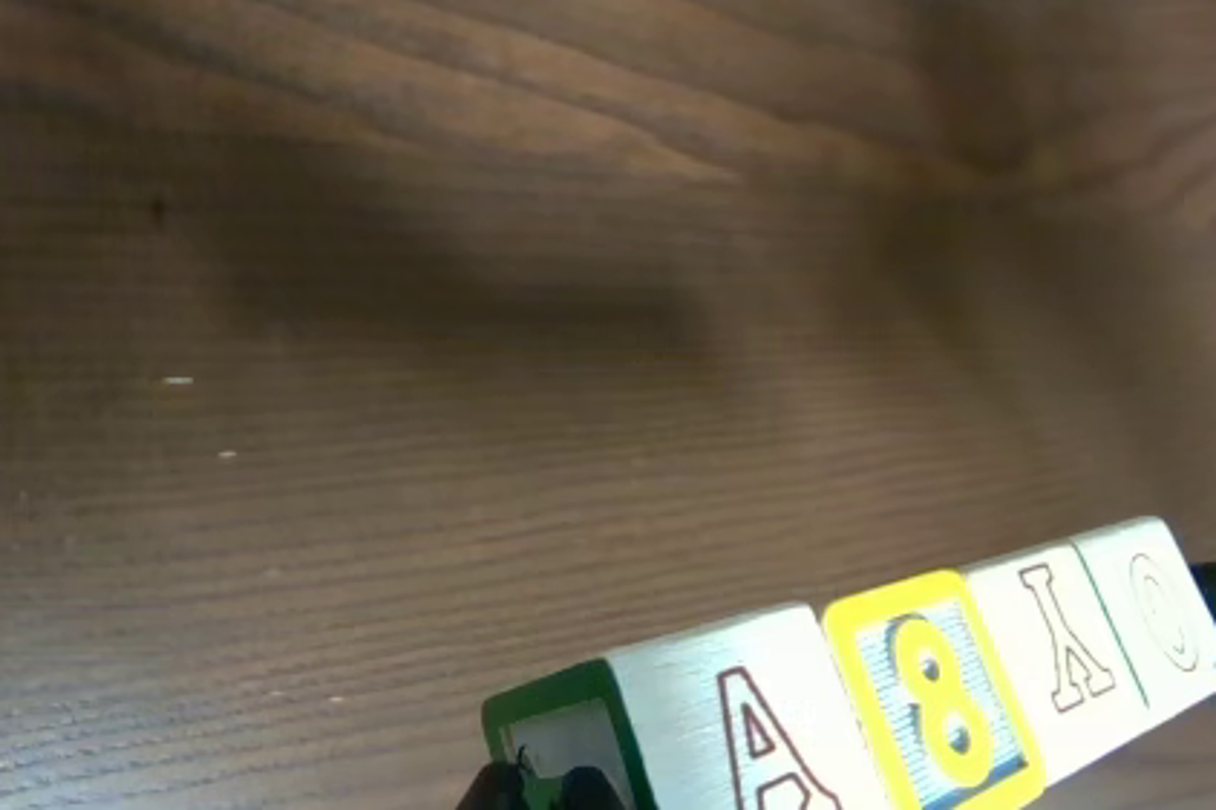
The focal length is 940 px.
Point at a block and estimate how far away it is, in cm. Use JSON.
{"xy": [1035, 595], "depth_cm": 12.9}
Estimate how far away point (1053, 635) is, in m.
0.13
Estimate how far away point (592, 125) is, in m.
0.25
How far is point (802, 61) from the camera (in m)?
0.29
